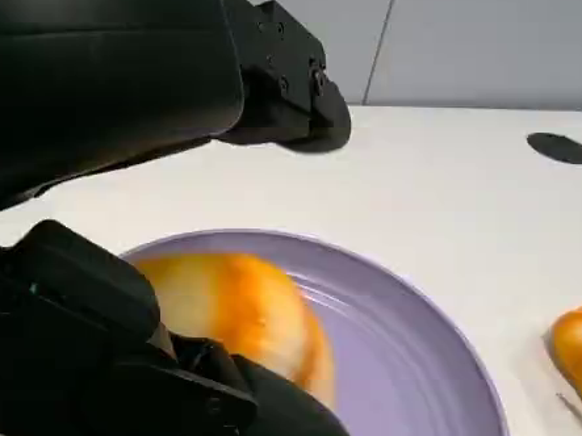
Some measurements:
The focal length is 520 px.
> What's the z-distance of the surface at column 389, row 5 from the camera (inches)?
17.0 inches
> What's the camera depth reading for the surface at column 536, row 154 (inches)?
17.6 inches
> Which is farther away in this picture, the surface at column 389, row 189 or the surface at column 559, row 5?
the surface at column 559, row 5
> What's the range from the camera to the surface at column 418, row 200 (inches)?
14.6 inches
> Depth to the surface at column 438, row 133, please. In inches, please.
18.0 inches
